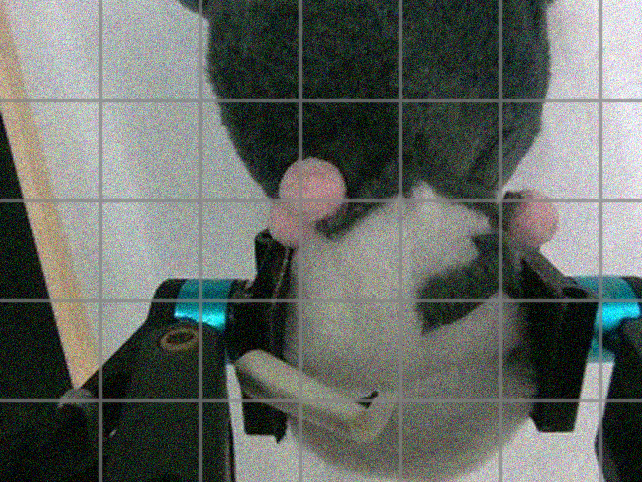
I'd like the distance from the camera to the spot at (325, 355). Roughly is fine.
Roughly 3 inches.

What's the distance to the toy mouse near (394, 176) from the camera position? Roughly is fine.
Roughly 3 inches.

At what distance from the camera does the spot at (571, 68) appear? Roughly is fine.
Roughly 5 inches.

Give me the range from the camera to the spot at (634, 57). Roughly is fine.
Roughly 5 inches.

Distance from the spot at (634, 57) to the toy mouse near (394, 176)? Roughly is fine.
Roughly 4 inches.

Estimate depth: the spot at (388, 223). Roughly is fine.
Roughly 3 inches.

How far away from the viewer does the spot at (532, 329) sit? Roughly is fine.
Roughly 3 inches.

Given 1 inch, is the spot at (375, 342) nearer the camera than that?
No.

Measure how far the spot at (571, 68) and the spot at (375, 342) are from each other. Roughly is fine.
Roughly 4 inches.

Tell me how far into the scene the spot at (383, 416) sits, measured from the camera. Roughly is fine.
Roughly 3 inches.

